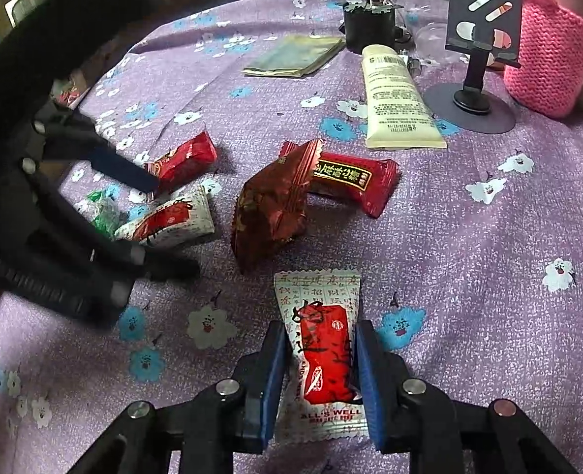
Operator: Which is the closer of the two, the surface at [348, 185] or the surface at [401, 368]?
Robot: The surface at [401, 368].
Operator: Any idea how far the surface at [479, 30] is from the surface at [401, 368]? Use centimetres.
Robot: Approx. 23 centimeters.
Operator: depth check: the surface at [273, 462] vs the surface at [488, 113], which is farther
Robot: The surface at [488, 113].
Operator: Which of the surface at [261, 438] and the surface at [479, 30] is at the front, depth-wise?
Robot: The surface at [261, 438].
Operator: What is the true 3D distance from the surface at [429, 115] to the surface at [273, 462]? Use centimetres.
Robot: Approx. 22 centimeters.
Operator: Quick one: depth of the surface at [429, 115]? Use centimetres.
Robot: Approx. 18 centimeters.
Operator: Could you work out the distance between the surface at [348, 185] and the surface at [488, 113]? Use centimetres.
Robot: Approx. 16 centimeters.
